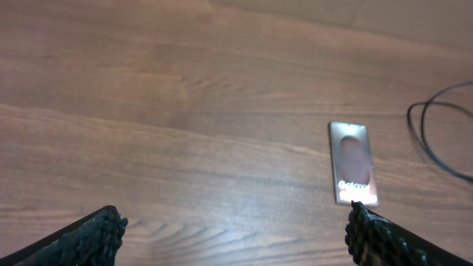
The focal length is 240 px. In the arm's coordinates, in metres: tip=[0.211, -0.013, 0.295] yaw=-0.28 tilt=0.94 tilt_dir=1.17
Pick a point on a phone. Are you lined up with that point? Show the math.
Phone: pixel (352, 159)
Going straight down, the gripper lands at: (203, 245)
Offset right in the image ≈ 0.272 m
Offset up in the image ≈ 0.152 m
Image right, in the arm's axes = (cos(yaw), sin(yaw)) = (cos(-0.28), sin(-0.28)) = (0.961, -0.276)
Image up, in the arm's axes = (-sin(yaw), cos(yaw)) = (0.276, 0.961)
Move = offset right × image right + offset up × image up = 0.272 × (0.961, -0.276) + 0.152 × (0.276, 0.961) = (0.303, 0.071) m
Target = tip + move = (0.211, -0.013) + (0.303, 0.071) = (0.514, 0.058) m
Length of the move = √(0.303² + 0.071²) = 0.311 m
Lined up (within 0.02 m)? 0.311 ≥ 0.02, so no
